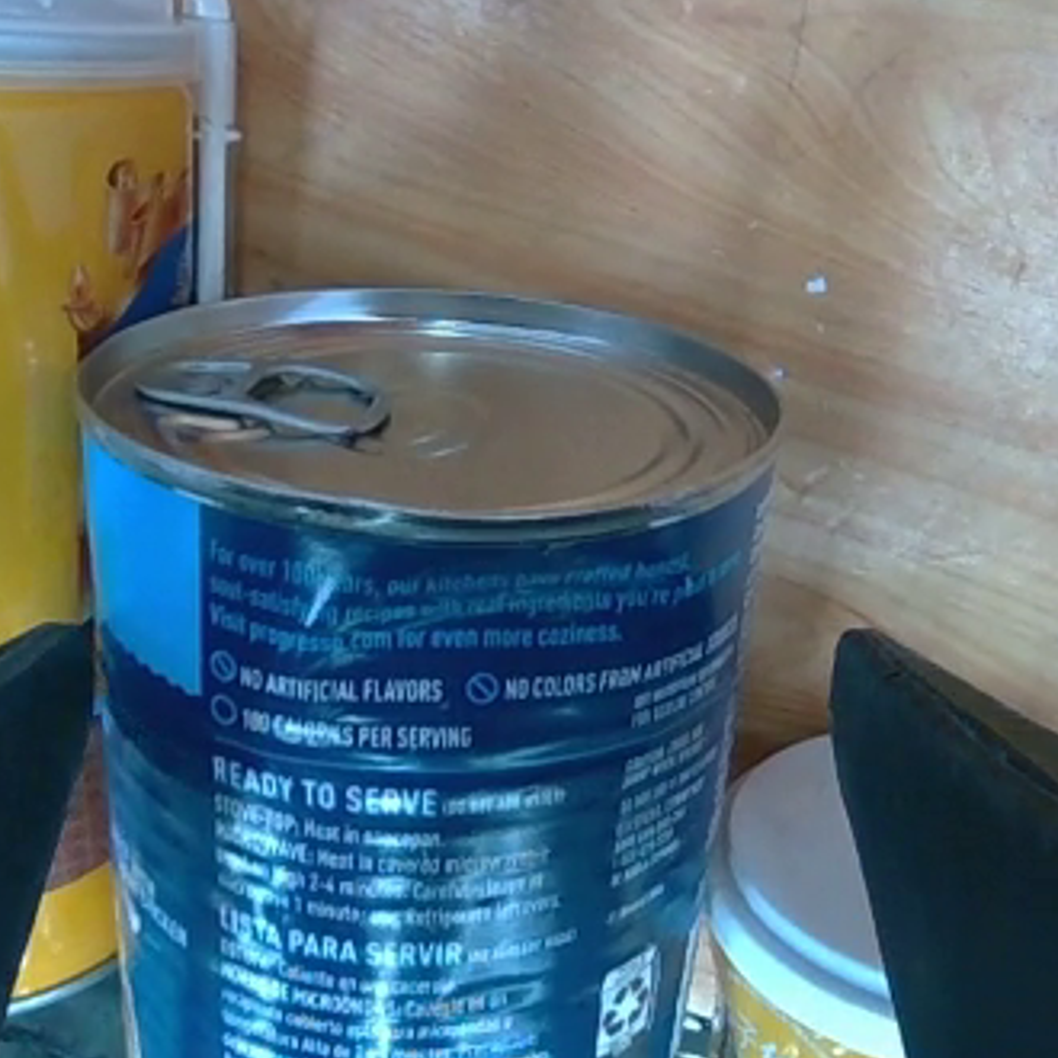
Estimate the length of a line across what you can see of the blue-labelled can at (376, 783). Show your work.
Actual size ≈ 7.3 cm
Edges: (110, 783), (722, 783)
Size in the image = 722 - 110 = 612 px
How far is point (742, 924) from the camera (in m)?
0.167
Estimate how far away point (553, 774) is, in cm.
13.2
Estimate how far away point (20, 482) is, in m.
0.152
